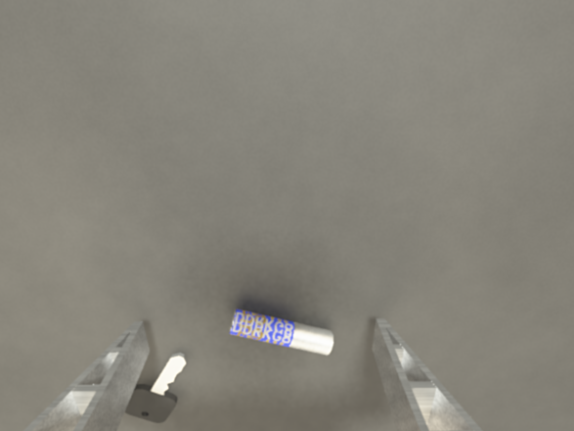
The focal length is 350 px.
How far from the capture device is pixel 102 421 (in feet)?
0.356

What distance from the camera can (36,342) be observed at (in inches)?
6.12

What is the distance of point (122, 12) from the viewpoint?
0.098m

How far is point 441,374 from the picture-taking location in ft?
0.567

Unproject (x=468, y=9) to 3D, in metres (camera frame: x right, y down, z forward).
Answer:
(0.051, -0.058, 0.101)

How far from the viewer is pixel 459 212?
0.429ft

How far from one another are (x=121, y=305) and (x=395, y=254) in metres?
0.116

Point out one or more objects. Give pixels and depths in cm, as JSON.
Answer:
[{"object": "battery", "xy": [281, 332], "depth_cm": 14.4}, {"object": "key", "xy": [156, 396], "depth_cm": 17.1}]

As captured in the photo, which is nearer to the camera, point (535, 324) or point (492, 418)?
point (535, 324)

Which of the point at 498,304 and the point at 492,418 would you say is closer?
the point at 498,304

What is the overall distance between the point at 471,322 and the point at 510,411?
0.248 ft

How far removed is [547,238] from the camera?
0.137 metres

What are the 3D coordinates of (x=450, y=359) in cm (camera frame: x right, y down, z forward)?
(7.8, 6.9, 16.8)

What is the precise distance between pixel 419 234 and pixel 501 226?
1.21 inches

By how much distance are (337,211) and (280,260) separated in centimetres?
3.0

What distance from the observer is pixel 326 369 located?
0.169 metres

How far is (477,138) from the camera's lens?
11.8 cm
